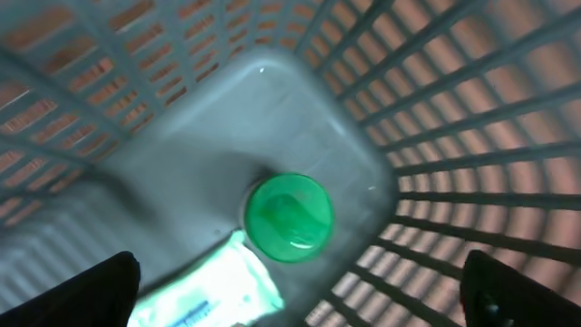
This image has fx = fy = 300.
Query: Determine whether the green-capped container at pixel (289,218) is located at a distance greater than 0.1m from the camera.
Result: Yep.
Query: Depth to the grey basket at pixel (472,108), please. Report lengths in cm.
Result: It's about 20.6cm away.
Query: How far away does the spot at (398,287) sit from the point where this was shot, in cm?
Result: 24.2cm or so.
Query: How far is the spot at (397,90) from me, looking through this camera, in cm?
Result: 24.6cm.
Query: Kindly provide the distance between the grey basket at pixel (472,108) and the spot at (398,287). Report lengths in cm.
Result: My estimate is 15.0cm.
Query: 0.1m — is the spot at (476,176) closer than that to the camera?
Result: Nope.
